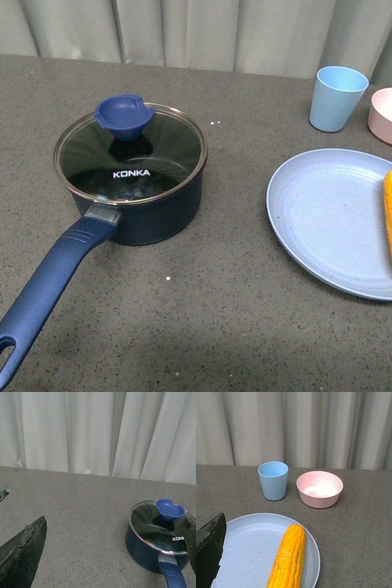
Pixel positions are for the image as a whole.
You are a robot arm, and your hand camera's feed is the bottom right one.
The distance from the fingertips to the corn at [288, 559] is 271 mm.
